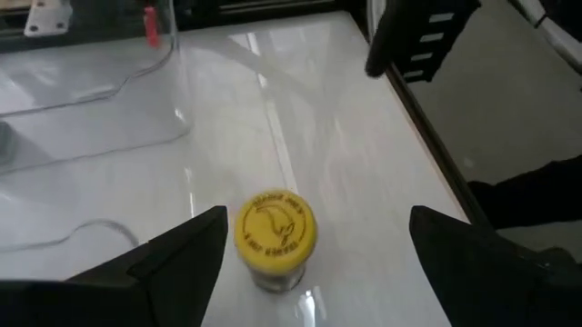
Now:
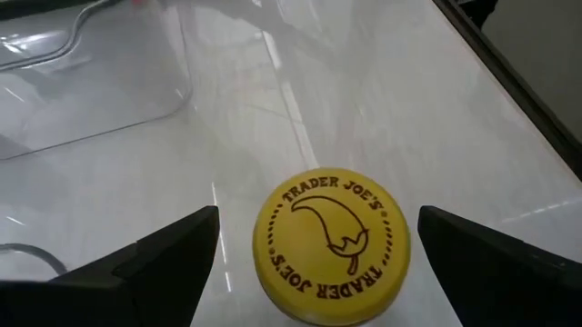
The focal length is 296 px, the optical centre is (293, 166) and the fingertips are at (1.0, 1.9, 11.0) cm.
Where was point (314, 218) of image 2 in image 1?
[268, 216]
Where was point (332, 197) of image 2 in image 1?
[278, 206]
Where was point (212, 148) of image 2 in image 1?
[205, 166]
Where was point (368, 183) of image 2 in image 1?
[299, 199]
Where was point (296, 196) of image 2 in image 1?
[259, 204]
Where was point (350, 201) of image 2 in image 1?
[287, 208]
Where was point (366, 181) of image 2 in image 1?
[298, 198]
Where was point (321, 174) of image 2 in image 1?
[274, 192]
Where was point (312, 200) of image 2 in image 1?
[268, 206]
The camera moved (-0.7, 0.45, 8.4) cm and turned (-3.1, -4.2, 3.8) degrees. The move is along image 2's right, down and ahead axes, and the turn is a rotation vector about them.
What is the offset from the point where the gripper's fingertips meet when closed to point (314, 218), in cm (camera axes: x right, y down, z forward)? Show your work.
Same point in image 1: (268, 216)
Lens distortion: small
With the camera's turn undone = (268, 216) rotated by (3.1, 4.2, -3.8) degrees = (293, 200)
Shift in x = 293 - 314 = -21 px
Pixels from centre = 293 - 293 = 0 px
Depth = (focal length * move right - pixels from centre * move ahead) / shift = (296 * (-0.7) - 0 * 8.4) / (-21) = (-207.2 - 0) / (-21) = -207.2 / (-21) = 9.9 cm
Right of the camera = (x - centre x) * depth / focal length = (314 - 293) * 9.9 / 296 = 0.7 cm
Down from the camera = (y - centre y) * depth / focal length = (218 - 166) * 9.9 / 296 = 1.7 cm
Offset = (right, down, depth) - fingertips = (0.7, 1.7, 9.9) - (1.0, 1.9, 11.0) = (-0.3, -0.2, -1.1) cm
Between the fingers? yes
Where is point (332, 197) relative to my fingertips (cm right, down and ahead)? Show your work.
Same point in image 1: (278, 206)
Lens distortion: small
With the camera's turn undone = (278, 206) rotated by (3.1, 4.2, -3.8) degrees = (302, 190)
Shift in x = 302 - 332 = -30 px
Pixels from centre = 302 - 293 = 9 px
Depth = (focal length * move right - pixels from centre * move ahead) / shift = (296 * (-0.7) - 9 * 8.4) / (-30) = (-207.2 - 75.6) / (-30) = -282.8 / (-30) = 9.4 cm
Right of the camera = (x - centre x) * depth / focal length = (332 - 293) * 9.4 / 296 = 1.2 cm
Down from the camera = (y - centre y) * depth / focal length = (197 - 166) * 9.4 / 296 = 1.0 cm
Offset = (right, down, depth) - fingertips = (1.2, 1.0, 9.4) - (1.0, 1.9, 11.0) = (0.2, -0.9, -1.6) cm
Between the fingers? maybe
